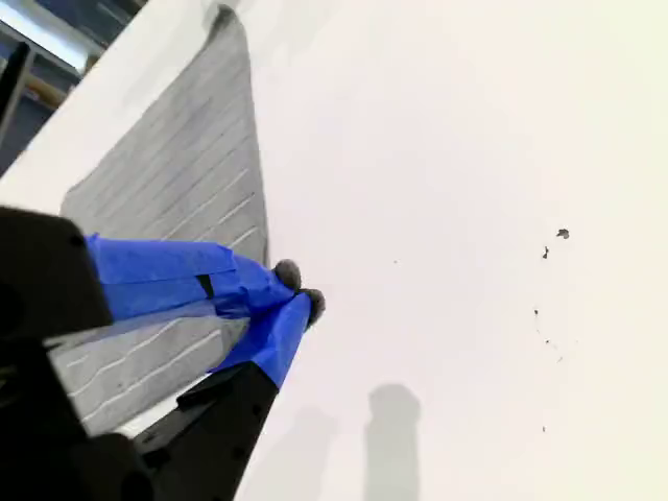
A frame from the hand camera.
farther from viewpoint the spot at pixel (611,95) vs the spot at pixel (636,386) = the spot at pixel (611,95)
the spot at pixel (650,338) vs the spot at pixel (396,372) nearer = the spot at pixel (650,338)
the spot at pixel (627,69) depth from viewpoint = 16.6cm
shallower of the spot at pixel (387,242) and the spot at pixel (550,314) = the spot at pixel (550,314)
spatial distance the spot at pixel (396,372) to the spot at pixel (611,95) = 12.6cm
